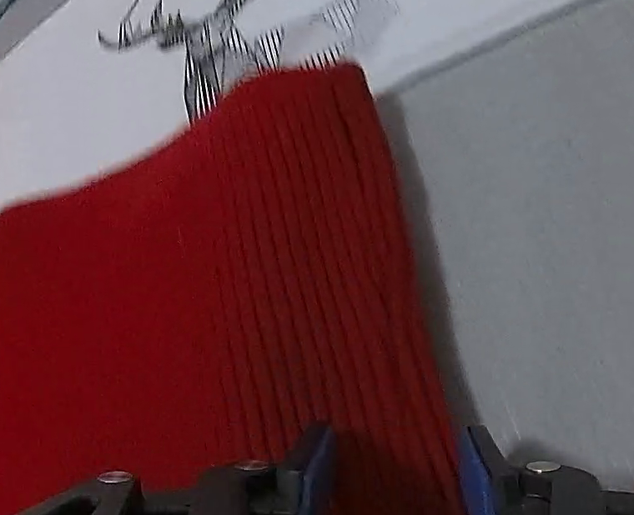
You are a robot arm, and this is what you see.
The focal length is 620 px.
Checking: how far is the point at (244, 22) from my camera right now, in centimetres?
around 35 centimetres

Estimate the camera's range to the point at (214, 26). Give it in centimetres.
around 36 centimetres

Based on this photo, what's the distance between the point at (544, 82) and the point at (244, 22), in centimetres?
around 19 centimetres

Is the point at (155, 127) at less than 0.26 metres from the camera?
no

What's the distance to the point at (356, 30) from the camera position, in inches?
around 12 inches

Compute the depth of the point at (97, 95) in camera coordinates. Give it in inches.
around 16 inches

